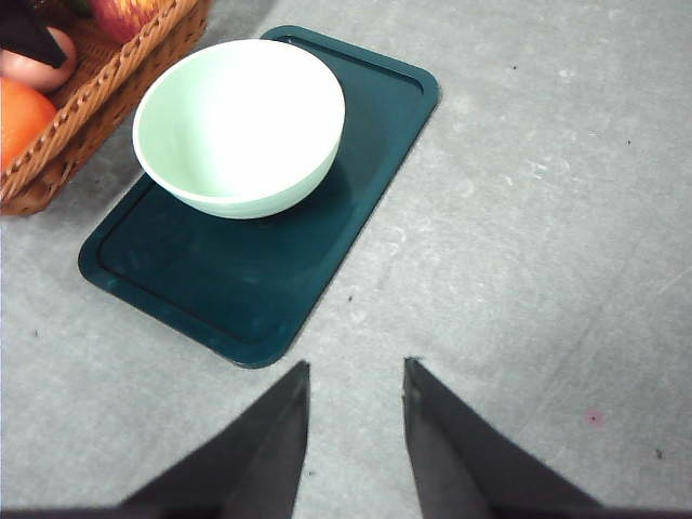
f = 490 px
I want to know how far the dark tray at (260, 287) is from the camera.
0.322m
Give the 3D distance separating the pale green bowl at (238, 123) and the point at (364, 63).
0.121m
Less than 0.14m from the camera: is that where the point at (657, 410) is? Write 1 for yes and 0 for no.
0
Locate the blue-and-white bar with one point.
Not visible
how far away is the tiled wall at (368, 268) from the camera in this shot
Tiled wall not visible
